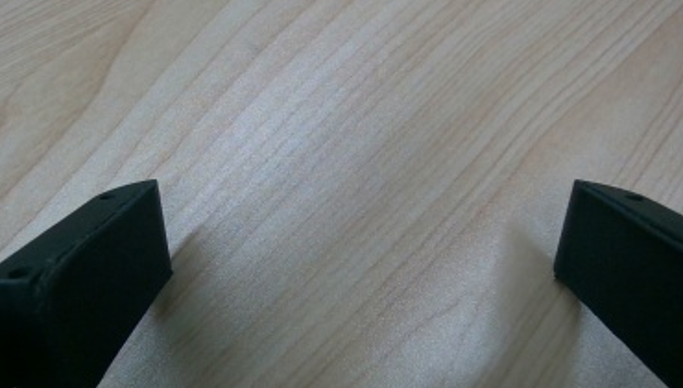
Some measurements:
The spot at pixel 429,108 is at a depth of 12 centimetres.
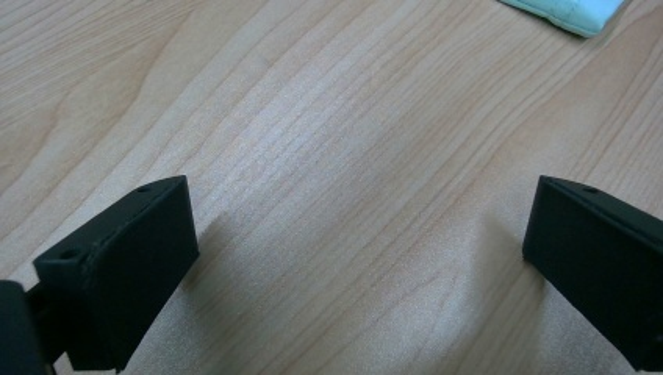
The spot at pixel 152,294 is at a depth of 7 centimetres.
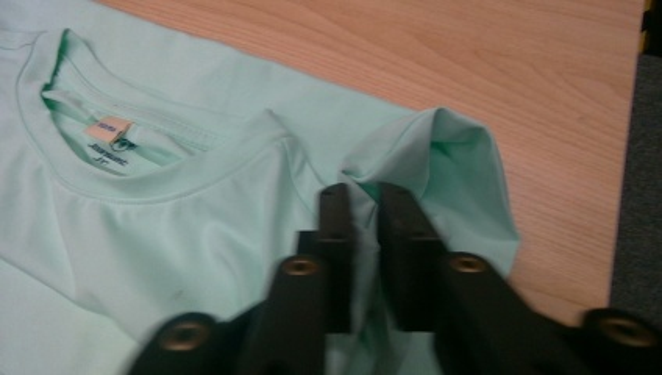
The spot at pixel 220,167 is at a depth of 13 centimetres.
